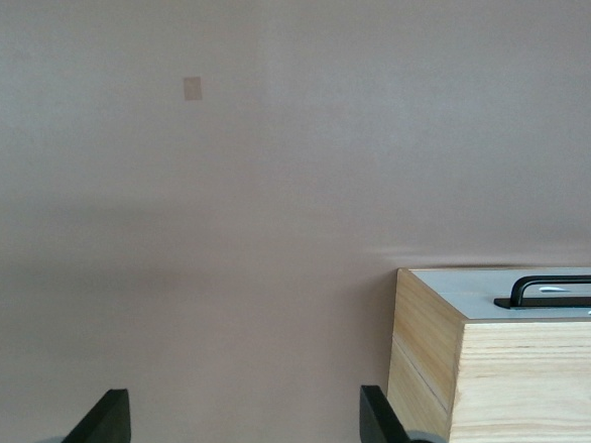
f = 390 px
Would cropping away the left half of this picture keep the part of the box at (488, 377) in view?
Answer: Yes.
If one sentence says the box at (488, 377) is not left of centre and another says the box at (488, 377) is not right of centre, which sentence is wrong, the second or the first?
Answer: The second.
